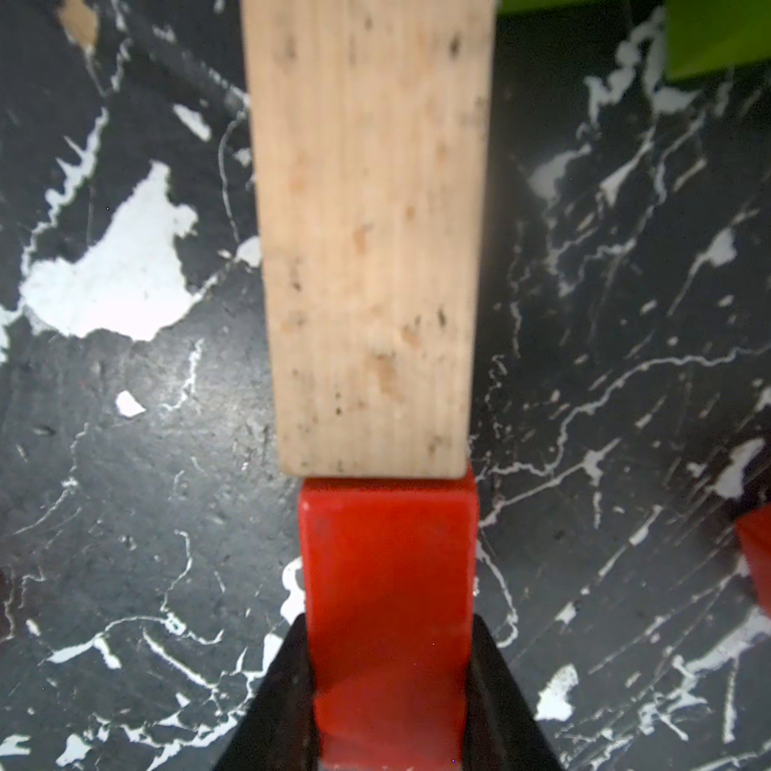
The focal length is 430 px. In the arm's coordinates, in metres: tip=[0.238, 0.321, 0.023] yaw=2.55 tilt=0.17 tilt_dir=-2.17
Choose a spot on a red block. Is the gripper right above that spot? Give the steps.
Red block: at (388, 554)
Where the gripper would land: (421, 640)
Offset right in the image ~ -0.007 m
Offset up in the image ~ 0.037 m
Image right, in the arm's axes = (cos(yaw), sin(yaw)) = (cos(2.55), sin(2.55)) = (-0.830, 0.558)
Image up, in the arm's axes = (-sin(yaw), cos(yaw)) = (-0.558, -0.830)
Move = offset right * image right + offset up * image up = -0.007 * (-0.830, 0.558) + 0.037 * (-0.558, -0.830) = (-0.015, -0.035) m
Goal = tip + move = (0.238, 0.321) + (-0.015, -0.035) = (0.223, 0.286) m
Length of the move = sqrt((-0.015)**2 + (-0.035)**2) = 0.038 m
Lined up (within 0.02 m)? 0.038 >= 0.02, so no
